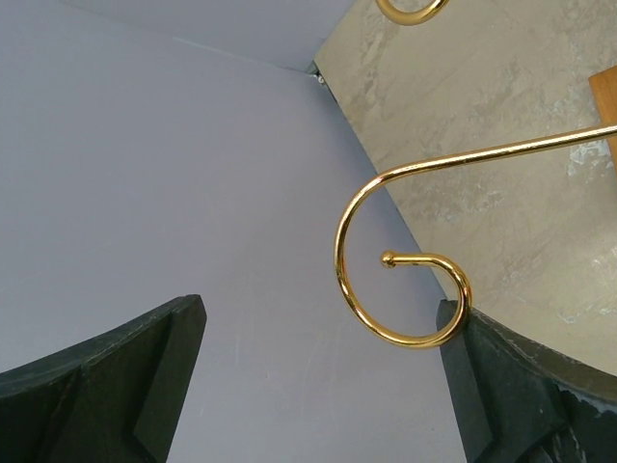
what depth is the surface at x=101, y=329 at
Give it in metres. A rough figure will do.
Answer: approximately 0.28 metres
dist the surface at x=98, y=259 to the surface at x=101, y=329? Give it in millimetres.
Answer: approximately 52 millimetres
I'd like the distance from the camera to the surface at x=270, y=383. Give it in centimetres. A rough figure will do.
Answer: approximately 33 centimetres
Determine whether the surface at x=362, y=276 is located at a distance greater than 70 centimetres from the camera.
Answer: no
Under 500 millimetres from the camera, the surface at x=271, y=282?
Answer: yes
